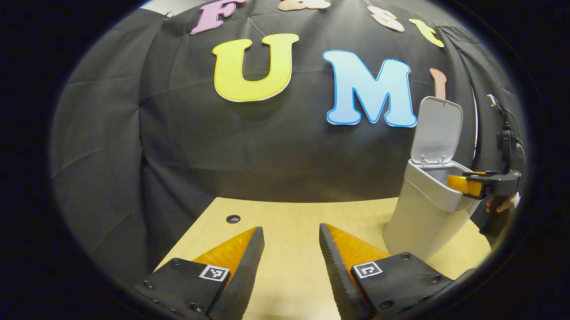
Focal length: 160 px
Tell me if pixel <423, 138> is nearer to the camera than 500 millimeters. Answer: Yes.
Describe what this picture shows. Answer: A fisheye view shows a gripper's two orange and black fingers over a light wooden table, with an open grey bin on the right, another orange and black gripper beside it, and colourful letters on a black cloth backdrop.
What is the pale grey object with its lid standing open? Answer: A small trash bin
